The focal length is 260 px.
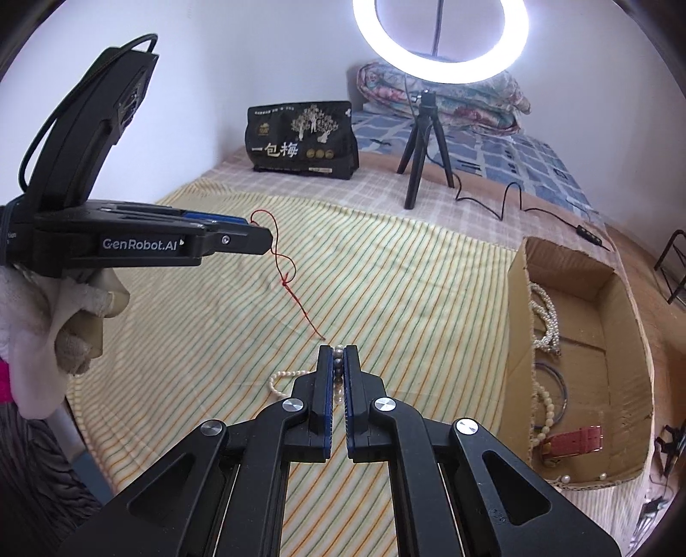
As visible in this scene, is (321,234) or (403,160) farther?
(403,160)

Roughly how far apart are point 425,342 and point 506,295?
12.6 cm

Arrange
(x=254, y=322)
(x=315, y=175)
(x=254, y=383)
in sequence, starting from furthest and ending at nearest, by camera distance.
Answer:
(x=315, y=175), (x=254, y=322), (x=254, y=383)

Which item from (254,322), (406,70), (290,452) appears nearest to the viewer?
(290,452)

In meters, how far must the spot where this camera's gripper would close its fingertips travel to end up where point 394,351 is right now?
0.116

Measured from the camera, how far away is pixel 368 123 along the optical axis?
86.8cm

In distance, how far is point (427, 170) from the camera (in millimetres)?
497

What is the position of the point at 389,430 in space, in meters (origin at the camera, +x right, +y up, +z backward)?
(0.016, -0.043, -0.069)

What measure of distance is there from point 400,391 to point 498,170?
669 millimetres

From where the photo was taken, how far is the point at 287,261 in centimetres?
31.9

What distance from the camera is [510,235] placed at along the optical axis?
346mm

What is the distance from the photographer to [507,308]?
0.826ft

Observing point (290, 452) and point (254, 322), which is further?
point (254, 322)

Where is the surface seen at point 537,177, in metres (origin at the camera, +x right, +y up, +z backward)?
(0.591, 0.318, -0.567)

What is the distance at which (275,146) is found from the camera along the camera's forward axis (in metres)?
0.470

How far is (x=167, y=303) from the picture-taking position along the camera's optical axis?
28.0 cm

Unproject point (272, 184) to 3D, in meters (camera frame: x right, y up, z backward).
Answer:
(-0.123, 0.193, -0.469)

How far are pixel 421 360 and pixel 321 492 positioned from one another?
14.2 centimetres

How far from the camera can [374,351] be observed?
232mm

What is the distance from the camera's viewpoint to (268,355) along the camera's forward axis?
0.234m

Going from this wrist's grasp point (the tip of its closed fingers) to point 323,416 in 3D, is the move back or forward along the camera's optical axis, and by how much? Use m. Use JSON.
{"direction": "back", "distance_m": 0.056}

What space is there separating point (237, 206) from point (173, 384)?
30.8cm

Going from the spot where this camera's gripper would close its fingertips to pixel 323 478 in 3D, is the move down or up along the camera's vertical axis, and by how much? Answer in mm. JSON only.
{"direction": "down", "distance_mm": 109}

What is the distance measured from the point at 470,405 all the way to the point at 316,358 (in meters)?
0.143

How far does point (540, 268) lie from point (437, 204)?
0.203m

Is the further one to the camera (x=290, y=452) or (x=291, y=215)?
(x=291, y=215)

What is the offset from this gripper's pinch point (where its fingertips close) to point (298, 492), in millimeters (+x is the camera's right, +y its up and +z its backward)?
(-31, -119, -22)
